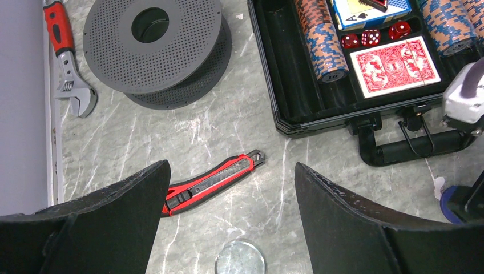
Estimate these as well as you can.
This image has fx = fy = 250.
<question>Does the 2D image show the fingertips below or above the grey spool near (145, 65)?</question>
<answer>Below</answer>
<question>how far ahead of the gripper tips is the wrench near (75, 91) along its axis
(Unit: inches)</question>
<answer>9 inches</answer>
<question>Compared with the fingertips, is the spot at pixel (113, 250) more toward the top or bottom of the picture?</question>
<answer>Bottom</answer>
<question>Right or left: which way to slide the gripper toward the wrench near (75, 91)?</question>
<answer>Left</answer>
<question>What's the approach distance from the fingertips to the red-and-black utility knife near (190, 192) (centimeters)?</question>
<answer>7 centimeters</answer>
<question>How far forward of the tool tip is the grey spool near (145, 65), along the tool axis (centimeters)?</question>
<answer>19 centimeters</answer>
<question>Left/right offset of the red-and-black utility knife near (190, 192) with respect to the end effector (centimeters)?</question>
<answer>Left by 6 centimeters</answer>
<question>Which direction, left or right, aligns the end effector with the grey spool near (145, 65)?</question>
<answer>Left</answer>
